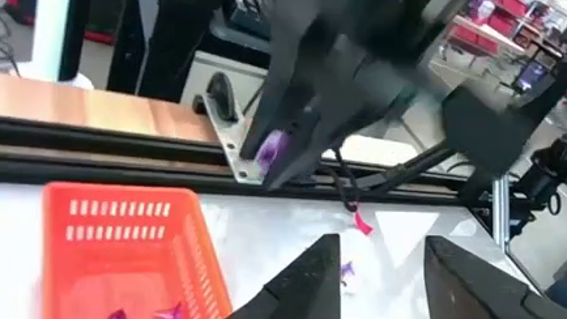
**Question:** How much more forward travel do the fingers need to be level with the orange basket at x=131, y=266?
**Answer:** Looks like 21.1 centimeters.

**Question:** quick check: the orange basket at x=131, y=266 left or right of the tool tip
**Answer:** Confirmed: left.

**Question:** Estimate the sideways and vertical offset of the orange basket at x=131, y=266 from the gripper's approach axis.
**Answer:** Shift 19.2 centimeters left and 13.4 centimeters down.

